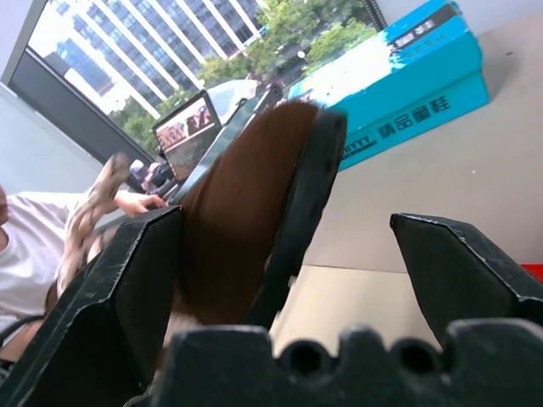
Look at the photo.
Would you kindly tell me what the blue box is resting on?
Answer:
The blue box is resting on a light beige surface.
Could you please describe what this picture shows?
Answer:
A tilted view past a gripper's black jaws shows a brown item with a black edge, a blue box on a light surface, a person in a white top at the left, and a window with buildings and trees outside.
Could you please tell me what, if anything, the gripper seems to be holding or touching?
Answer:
A brown, soft-looking item with a black edge, possibly a shoe, is between the jaws next to the left one, but it isn't clear whether it is being gripped.
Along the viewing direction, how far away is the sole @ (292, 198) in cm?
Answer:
8.8 centimetres.
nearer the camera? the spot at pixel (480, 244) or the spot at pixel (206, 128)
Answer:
The spot at pixel (480, 244).
